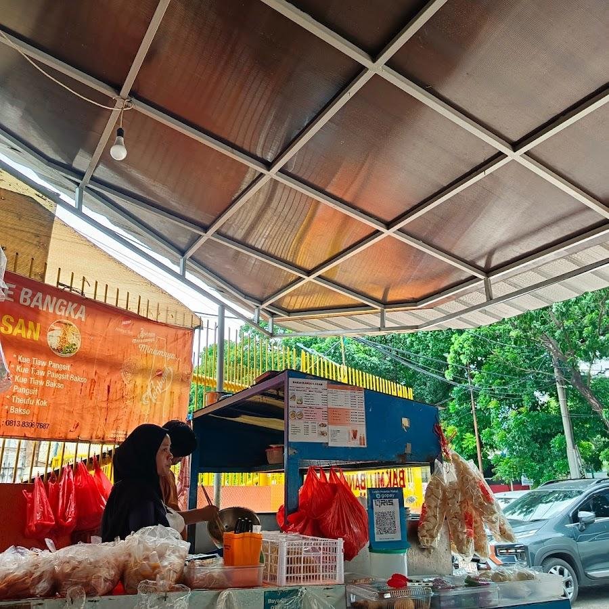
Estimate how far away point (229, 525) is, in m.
3.392
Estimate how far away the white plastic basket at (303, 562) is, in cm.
199.6
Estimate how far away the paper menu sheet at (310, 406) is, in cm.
265.4
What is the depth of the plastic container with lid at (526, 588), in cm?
253.5
